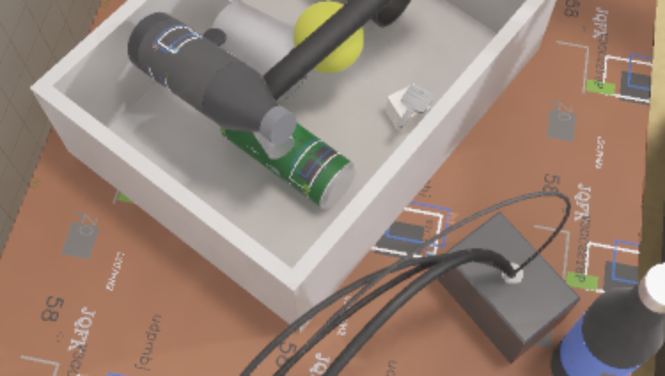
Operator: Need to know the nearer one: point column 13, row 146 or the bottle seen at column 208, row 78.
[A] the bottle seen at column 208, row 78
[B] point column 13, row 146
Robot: [A]
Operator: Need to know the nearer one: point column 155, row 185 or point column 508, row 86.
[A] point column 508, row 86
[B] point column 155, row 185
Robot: [B]
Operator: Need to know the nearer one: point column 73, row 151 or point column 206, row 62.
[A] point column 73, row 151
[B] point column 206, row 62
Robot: [B]
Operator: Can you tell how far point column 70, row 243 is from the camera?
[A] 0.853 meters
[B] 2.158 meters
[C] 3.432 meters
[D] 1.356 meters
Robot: [A]
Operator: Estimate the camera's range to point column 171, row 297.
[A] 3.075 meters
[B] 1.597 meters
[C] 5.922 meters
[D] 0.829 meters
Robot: [D]
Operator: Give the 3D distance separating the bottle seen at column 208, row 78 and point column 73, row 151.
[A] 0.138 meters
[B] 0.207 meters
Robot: [B]
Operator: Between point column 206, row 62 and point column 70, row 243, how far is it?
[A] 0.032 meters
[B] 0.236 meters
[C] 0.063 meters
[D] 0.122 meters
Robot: [B]
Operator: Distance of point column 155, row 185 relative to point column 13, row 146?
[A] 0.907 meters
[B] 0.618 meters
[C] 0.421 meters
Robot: [C]
